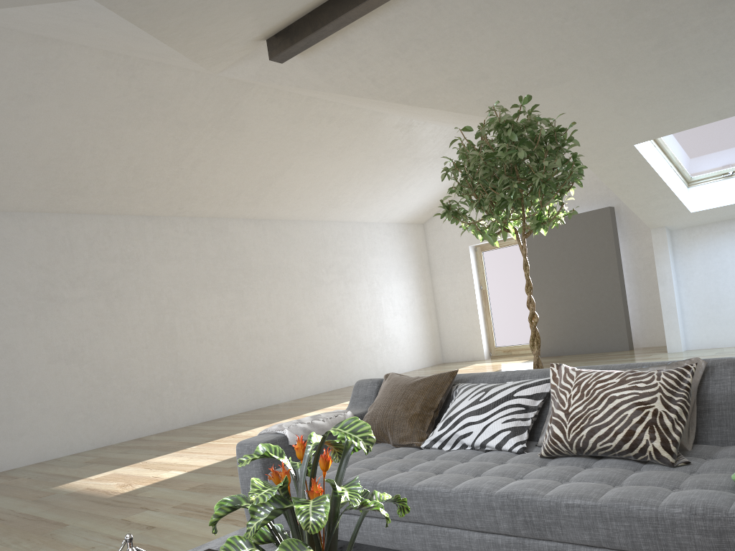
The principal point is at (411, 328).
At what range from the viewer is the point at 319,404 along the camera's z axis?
28.1 ft

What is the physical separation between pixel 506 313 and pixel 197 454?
7046mm

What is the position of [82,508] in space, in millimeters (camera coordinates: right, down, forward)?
(-2311, 1263, 4470)

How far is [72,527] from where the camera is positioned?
3.97 m

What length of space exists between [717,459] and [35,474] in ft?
20.7

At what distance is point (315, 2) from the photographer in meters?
5.10

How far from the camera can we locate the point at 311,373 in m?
10.00

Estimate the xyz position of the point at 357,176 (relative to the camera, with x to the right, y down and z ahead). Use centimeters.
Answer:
(-81, -229, 962)

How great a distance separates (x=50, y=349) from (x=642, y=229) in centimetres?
826

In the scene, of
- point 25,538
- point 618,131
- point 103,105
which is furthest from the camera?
point 618,131

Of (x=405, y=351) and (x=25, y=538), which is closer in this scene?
(x=25, y=538)

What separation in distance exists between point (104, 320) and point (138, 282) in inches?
26.0

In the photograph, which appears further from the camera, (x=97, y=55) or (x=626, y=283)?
(x=626, y=283)

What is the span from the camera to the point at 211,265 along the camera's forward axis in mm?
8837

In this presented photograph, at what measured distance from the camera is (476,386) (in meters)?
2.86

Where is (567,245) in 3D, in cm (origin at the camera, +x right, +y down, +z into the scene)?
(252, -135, 1030)

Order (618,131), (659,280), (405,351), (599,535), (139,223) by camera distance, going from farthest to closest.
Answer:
(405,351) → (659,280) → (139,223) → (618,131) → (599,535)

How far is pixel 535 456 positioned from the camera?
2405mm

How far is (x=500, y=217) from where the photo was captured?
3172mm

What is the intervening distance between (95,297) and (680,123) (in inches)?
268

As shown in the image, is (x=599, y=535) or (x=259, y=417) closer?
(x=599, y=535)

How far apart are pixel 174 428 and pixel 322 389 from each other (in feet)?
8.40

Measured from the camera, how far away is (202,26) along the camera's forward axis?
4.43 metres
